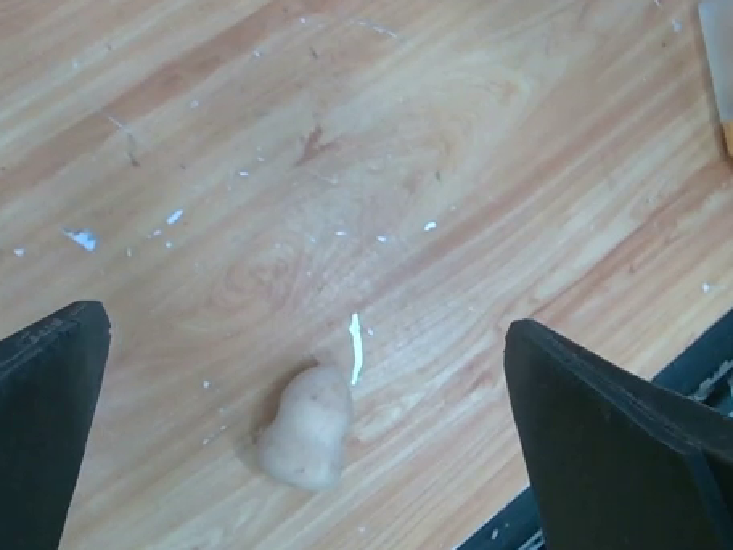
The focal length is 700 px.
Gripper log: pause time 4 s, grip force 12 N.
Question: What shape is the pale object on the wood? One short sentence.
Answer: It is a rounded, lumpy shape, a bit like a kidney bean.

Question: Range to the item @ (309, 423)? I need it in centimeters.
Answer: 29.6 cm

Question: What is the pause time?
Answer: 4 s

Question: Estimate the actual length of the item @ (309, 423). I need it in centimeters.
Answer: 5.3 cm

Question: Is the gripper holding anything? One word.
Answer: No

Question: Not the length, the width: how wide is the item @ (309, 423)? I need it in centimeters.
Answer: 3.2 cm

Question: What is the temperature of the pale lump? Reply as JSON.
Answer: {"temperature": null, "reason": "can't tell from a photo"}

